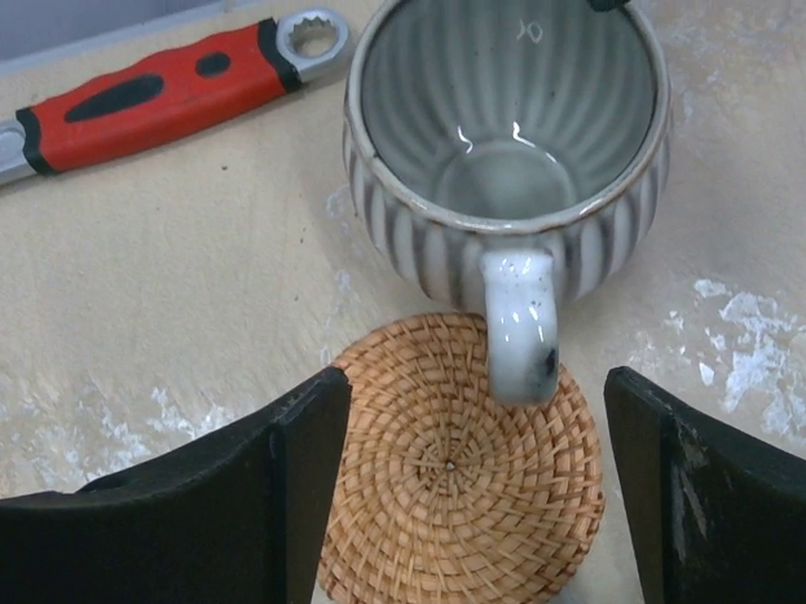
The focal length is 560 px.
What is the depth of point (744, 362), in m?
0.20
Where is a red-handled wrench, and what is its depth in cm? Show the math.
Position in the image: (199, 83)
Edge pixels: (118, 72), (146, 148)
Size in pixels = √((146 - 118)² + (148 - 72)²) = 81 px
Physical size ≈ 3.2 cm
Depth = focal length × physical size / size in pixels = 560 × 3.2 / 81 = 22.1 cm
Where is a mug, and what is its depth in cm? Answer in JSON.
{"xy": [493, 173], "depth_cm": 19.7}
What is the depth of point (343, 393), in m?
0.14
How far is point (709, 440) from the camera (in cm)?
9.3
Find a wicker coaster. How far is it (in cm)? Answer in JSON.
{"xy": [470, 503], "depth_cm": 18.5}
